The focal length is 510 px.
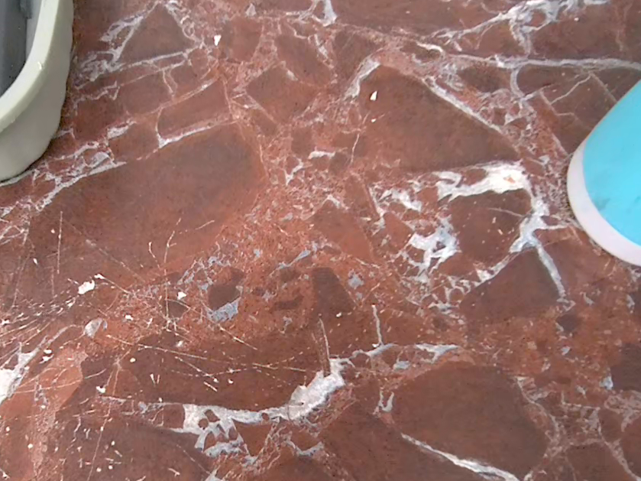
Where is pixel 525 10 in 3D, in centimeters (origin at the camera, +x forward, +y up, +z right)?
(36.6, 12.8, 12.1)

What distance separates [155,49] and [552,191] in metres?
0.246

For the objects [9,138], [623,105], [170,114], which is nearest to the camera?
[9,138]

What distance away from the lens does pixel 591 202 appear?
0.968 ft

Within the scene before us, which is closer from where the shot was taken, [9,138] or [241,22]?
[9,138]

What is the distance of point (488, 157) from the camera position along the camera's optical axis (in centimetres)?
32.1

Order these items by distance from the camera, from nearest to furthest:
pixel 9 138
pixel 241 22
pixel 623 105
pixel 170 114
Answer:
pixel 9 138, pixel 623 105, pixel 170 114, pixel 241 22

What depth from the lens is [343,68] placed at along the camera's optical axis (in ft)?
1.103

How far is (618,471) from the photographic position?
0.258m

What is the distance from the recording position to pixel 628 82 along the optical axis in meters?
0.351

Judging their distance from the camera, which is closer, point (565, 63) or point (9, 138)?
point (9, 138)

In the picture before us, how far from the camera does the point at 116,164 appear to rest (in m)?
0.295

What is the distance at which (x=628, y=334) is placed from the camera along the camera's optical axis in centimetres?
28.7

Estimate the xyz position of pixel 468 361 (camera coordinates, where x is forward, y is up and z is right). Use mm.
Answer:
(272, -59, 74)

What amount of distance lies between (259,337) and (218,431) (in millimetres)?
50

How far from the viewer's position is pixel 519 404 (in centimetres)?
26.6

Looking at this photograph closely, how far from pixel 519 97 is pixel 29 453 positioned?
0.329 m

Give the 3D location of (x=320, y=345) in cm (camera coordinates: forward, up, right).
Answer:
(26.6, -5.1, -0.1)

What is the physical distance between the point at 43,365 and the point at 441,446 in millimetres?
206

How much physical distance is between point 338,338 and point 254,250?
0.064m

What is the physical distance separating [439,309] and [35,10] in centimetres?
30.1

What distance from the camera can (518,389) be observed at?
269mm

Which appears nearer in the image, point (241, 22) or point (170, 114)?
point (170, 114)
